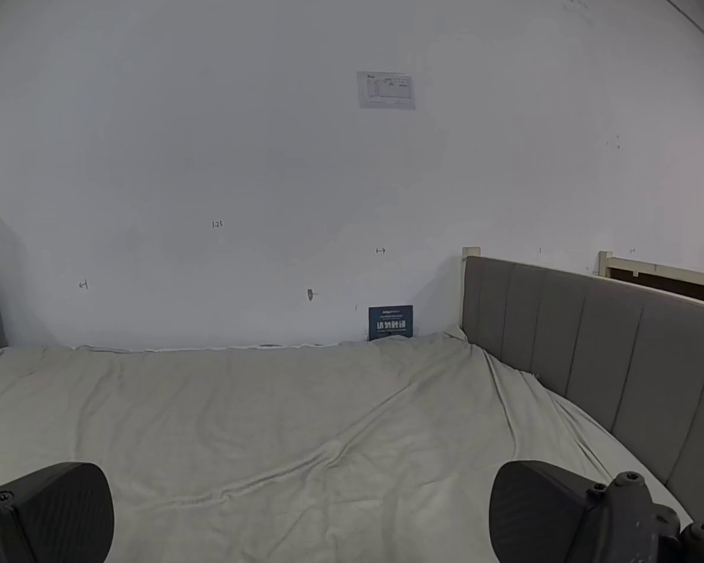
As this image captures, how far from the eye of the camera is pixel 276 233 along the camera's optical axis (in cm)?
121.1

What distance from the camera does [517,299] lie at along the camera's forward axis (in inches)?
34.09

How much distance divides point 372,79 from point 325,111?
0.779 feet

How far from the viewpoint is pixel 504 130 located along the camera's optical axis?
4.194 feet

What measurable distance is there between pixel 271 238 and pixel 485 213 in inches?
33.86

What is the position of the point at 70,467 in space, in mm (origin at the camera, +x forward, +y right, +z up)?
(54, -69, -46)

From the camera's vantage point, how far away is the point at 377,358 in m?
1.05

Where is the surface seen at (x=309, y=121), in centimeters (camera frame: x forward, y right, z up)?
(117.2, -14.4, 60.4)

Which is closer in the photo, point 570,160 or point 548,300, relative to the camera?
point 548,300

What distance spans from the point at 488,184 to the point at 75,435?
1.58m

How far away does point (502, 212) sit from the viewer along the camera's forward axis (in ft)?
4.34

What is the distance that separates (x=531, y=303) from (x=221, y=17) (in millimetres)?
1530

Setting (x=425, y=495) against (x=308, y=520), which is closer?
(x=308, y=520)

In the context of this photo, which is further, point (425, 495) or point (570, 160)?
point (570, 160)

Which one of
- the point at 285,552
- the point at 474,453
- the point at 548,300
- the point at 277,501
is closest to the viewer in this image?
the point at 285,552

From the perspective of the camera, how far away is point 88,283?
3.672 feet

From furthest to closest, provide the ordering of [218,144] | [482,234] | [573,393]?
[482,234], [218,144], [573,393]

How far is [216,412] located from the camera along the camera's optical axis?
0.68 m

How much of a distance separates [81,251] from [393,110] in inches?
55.29

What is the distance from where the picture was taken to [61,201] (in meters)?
1.05

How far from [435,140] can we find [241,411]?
117.2 centimetres

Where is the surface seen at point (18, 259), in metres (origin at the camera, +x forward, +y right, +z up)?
(1.043, -1.555, 0.139)

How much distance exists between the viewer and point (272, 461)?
52.5cm
